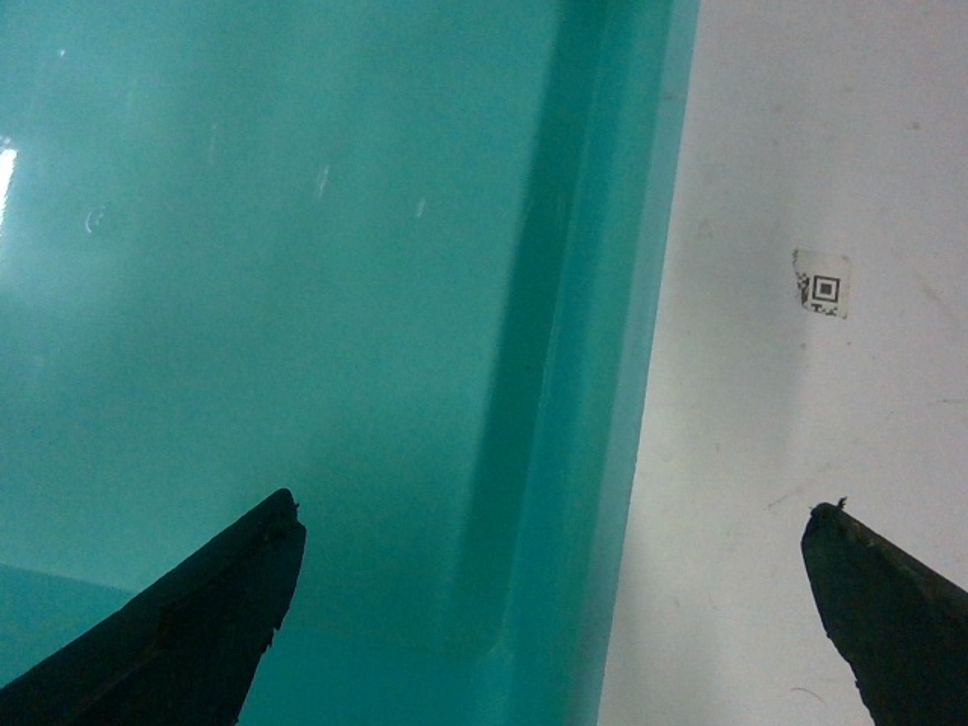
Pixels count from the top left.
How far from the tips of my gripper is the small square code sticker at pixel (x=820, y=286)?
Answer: approx. 14 centimetres
